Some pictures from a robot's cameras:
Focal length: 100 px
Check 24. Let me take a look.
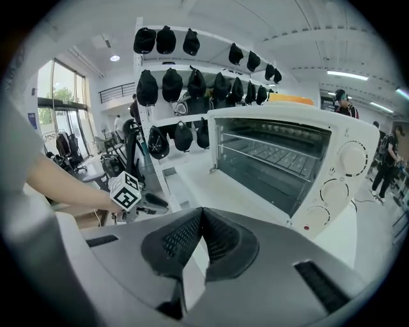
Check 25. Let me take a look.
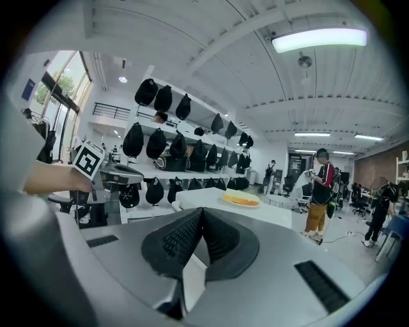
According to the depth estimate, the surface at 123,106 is 455.9 cm from the camera.
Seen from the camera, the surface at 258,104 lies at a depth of 233.4 cm.
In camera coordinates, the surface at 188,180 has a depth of 105.7 cm.
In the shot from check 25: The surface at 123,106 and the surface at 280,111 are 787.6 cm apart.
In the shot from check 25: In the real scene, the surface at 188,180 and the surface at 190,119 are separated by 106.6 cm, point to point.
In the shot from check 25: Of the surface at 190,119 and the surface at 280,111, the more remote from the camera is the surface at 280,111.
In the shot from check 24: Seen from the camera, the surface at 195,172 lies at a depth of 48.3 cm.
